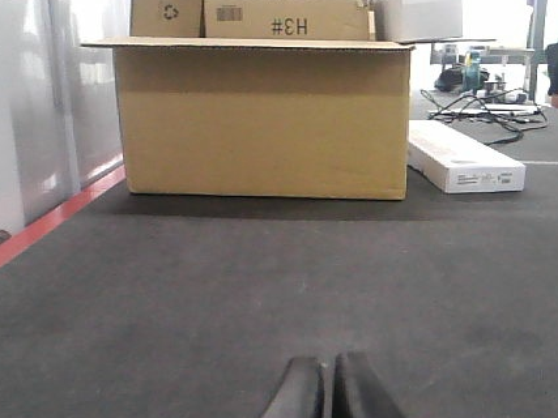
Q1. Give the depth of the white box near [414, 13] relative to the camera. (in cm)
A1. 87.5 cm

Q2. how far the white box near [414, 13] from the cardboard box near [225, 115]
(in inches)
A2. 12.5 in

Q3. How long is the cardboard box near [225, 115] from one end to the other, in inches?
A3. 17.2 in

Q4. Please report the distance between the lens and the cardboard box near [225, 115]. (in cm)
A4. 98.3 cm

